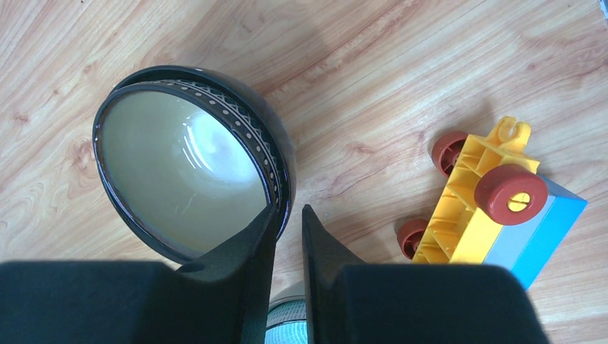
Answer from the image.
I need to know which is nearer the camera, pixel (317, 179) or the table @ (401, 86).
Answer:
the table @ (401, 86)
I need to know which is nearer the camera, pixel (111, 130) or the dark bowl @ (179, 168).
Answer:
pixel (111, 130)
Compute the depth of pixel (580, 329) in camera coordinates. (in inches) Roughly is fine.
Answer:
8 inches
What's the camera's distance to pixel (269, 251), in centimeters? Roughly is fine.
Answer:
11 centimeters
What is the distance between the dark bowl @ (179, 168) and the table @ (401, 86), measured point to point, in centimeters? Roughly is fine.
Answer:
15 centimeters
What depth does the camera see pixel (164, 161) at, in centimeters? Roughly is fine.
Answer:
19 centimeters
